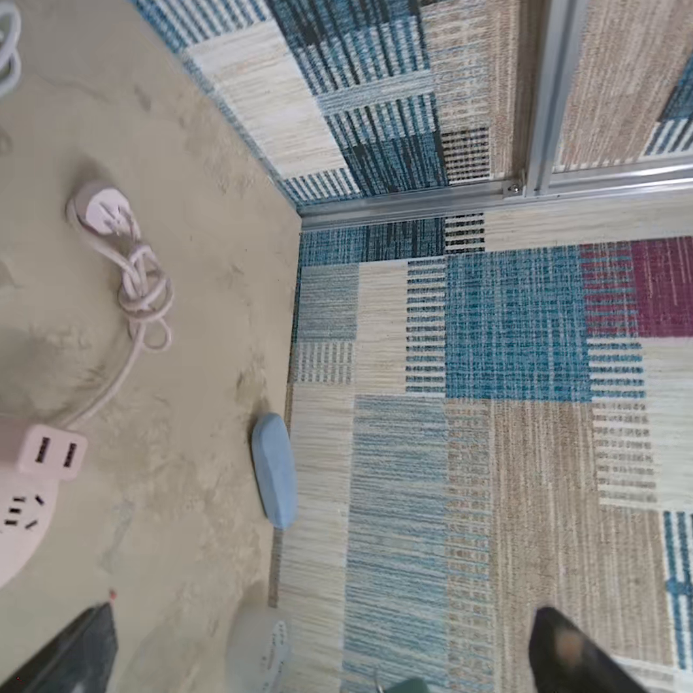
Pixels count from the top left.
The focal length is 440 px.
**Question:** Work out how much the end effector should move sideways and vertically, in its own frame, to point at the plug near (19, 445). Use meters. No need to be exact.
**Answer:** left: 0.16 meters, down: 0.08 meters

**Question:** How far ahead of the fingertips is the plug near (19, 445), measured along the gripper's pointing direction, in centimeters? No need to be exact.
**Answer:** ~13 centimeters

